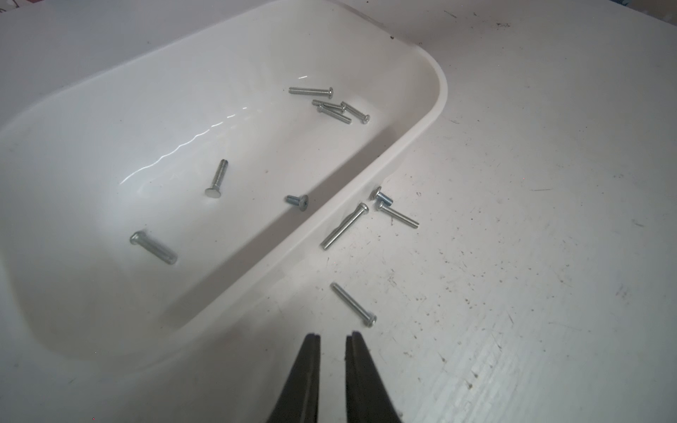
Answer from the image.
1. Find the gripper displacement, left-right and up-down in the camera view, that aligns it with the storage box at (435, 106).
Right by 0.06 m; up by 0.07 m
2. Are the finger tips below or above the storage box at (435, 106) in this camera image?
Below
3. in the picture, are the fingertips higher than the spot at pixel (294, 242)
No
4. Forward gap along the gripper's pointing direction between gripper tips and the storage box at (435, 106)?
0.09 m
